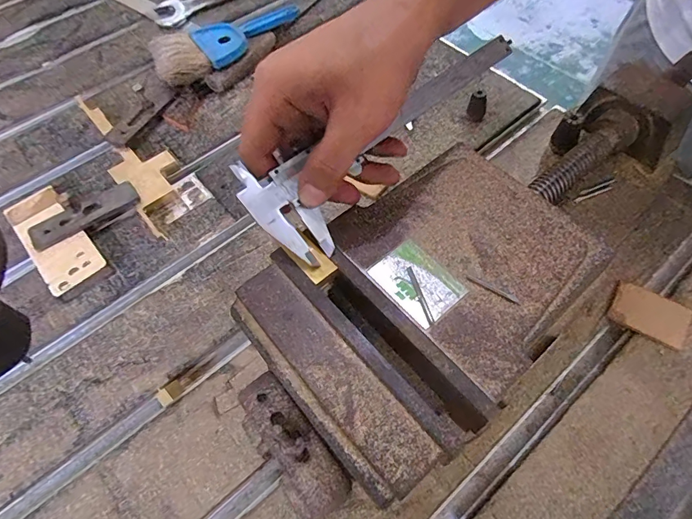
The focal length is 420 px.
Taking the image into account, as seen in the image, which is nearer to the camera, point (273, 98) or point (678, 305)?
point (273, 98)

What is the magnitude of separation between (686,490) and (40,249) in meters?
0.546

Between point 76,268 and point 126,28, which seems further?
point 126,28

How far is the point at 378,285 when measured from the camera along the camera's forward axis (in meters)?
0.243

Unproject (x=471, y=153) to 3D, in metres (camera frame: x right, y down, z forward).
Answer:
(0.089, -0.075, 0.289)

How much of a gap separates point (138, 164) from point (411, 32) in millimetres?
343

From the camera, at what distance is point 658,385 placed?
0.294 m

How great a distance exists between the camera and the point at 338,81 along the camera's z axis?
21.1 centimetres

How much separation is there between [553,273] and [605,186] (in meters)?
0.125

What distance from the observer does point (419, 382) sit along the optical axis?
0.251 metres

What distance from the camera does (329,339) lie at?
0.230 metres

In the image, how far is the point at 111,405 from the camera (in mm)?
329

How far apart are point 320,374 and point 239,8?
23.02 inches

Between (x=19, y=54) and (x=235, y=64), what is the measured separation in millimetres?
326

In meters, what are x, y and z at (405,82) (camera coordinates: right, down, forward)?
(0.032, -0.094, 0.221)

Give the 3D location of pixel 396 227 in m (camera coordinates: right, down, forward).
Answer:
(0.033, -0.020, 0.262)

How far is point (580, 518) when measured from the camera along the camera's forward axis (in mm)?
259

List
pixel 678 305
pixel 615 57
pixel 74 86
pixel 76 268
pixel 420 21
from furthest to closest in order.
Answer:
pixel 74 86, pixel 615 57, pixel 76 268, pixel 678 305, pixel 420 21

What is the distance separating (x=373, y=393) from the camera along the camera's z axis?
0.696ft

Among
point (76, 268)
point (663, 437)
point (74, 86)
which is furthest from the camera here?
point (74, 86)

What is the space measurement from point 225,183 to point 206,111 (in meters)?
0.116

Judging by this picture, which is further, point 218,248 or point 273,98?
point 218,248

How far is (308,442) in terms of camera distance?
0.277 metres
